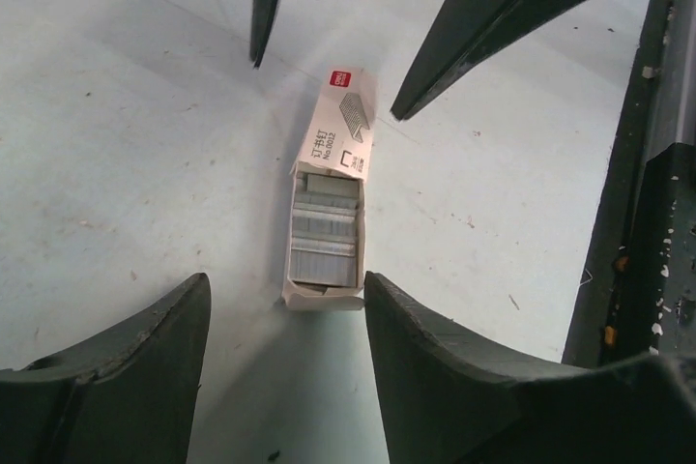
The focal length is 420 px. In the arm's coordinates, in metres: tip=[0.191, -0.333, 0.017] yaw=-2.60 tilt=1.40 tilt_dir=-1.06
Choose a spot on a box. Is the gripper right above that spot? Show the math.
Box: at (324, 275)
Going straight down, the gripper lands at: (285, 287)
Error right in the image: about 0.015 m
Error up in the image: about 0.006 m
Image right, in the arm's axes = (cos(yaw), sin(yaw)) = (cos(-2.60), sin(-2.60)) = (-0.857, -0.516)
Image up, in the arm's axes = (-sin(yaw), cos(yaw)) = (0.516, -0.857)
Move = error right * image right + error up * image up = 0.015 * (-0.857, -0.516) + 0.006 * (0.516, -0.857) = (-0.010, -0.013) m
Goal = tip + move = (0.191, -0.333) + (-0.010, -0.013) = (0.181, -0.346) m
Length of the move = sqrt((-0.010)^2 + (-0.013)^2) = 0.016 m
Lined up (within 0.02 m)? 0.016 < 0.02, so yes
